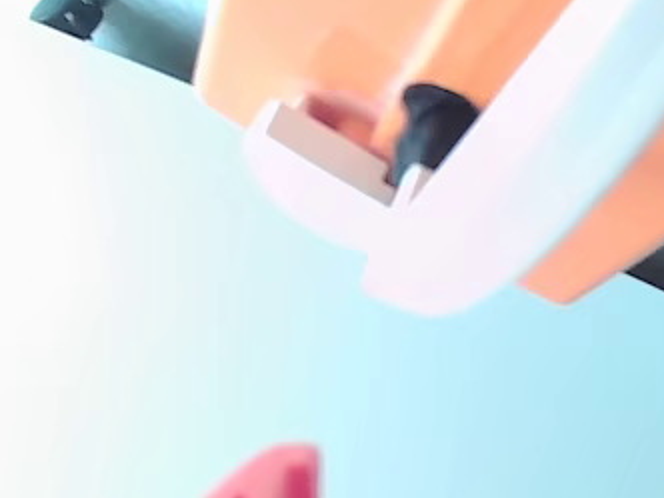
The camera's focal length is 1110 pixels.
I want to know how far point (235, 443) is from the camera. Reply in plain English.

Measured from the camera, point (235, 443) is 436mm away.

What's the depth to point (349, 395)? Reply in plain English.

The depth at point (349, 395) is 448mm.

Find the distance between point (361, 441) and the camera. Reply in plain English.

From the viewpoint of this photo, point (361, 441) is 444mm away.

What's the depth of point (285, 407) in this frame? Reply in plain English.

The camera is separated from point (285, 407) by 442mm.

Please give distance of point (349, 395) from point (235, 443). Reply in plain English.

The direct distance between point (349, 395) and point (235, 443) works out to 52mm.

